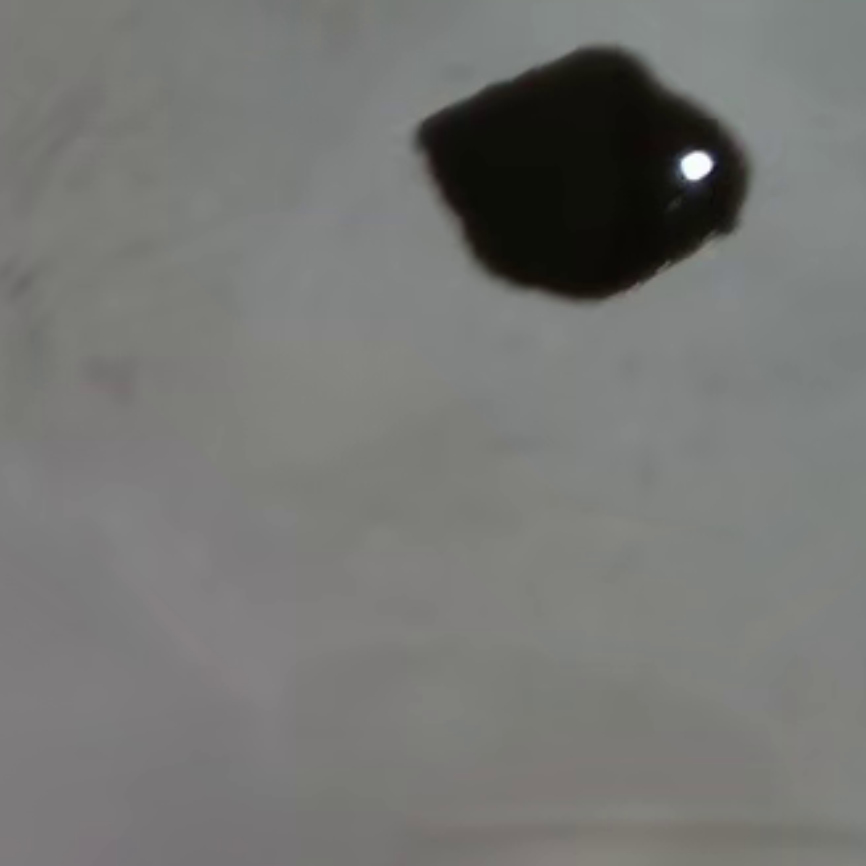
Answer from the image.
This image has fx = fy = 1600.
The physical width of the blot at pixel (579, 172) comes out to 5 cm.
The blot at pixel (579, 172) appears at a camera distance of 33 cm.
